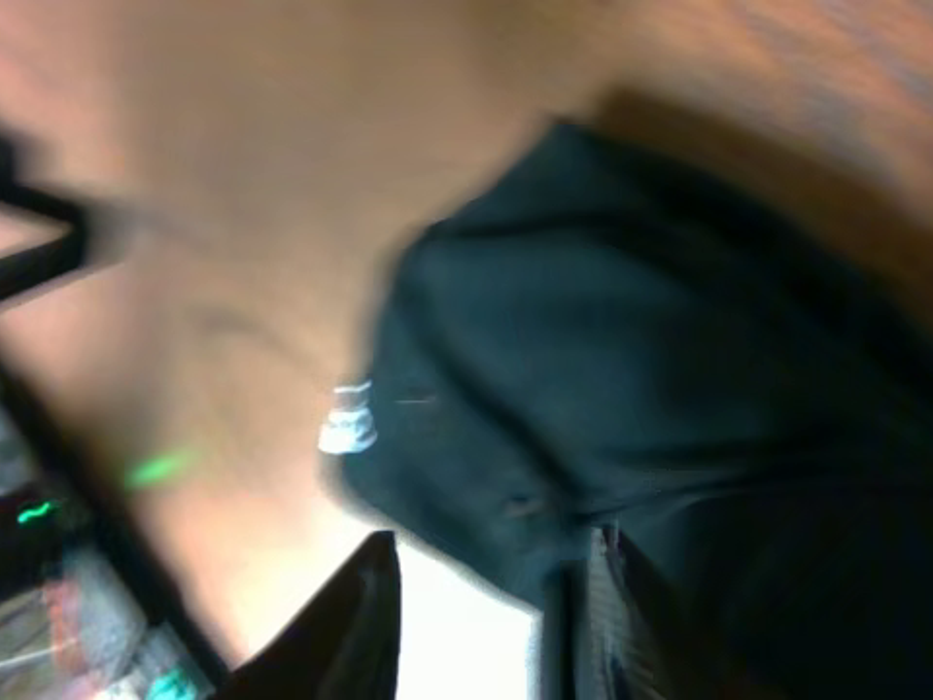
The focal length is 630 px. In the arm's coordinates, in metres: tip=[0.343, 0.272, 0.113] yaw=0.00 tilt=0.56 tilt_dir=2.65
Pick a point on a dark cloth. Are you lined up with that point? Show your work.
Dark cloth: at (656, 378)
Spot straight below the gripper: (639, 440)
Offset right in the image ≈ 0.003 m
Offset up in the image ≈ 0.016 m
Image right, in the arm's axes = (cos(yaw), sin(yaw)) = (cos(0.00), sin(0.00)) = (1.000, 0.000)
Image up, in the arm's axes = (-sin(yaw), cos(yaw)) = (0.000, 1.000)
Move = offset right × image right + offset up × image up = 0.003 × (1.000, 0.000) + 0.016 × (0.000, 1.000) = (0.003, 0.016) m
Target = tip + move = (0.343, 0.272) + (0.003, 0.016) = (0.346, 0.288) m
Distance to move = √(0.003² + 0.016²) = 0.016 m
Lined up (within 0.02 m)? 0.016 < 0.02, so yes
